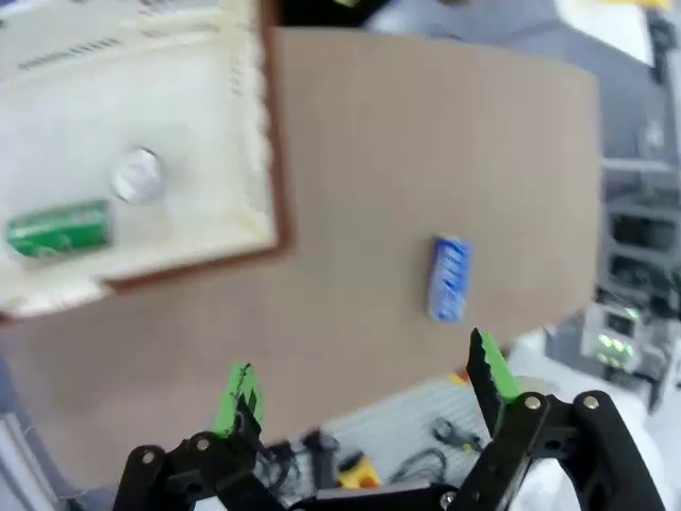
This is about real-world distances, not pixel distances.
The distance separating the spot at pixel column 631, row 309 and the spot at pixel column 492, row 328 is roughly 2386 mm.
The depth of the spot at pixel column 115, row 324 is 427 mm.
In this image, the depth of the spot at pixel column 631, row 309 is roughly 2233 mm.
The 3D distance between the spot at pixel column 115, row 324 and the spot at pixel column 38, row 159 comes to 228 mm.
The camera's distance to the spot at pixel column 492, row 328 comes out to 700 mm.
The camera is separated from the spot at pixel column 38, row 159 by 346 mm.
The estimated distance from the spot at pixel column 121, row 335 to the spot at pixel column 61, row 100 is 304 mm.
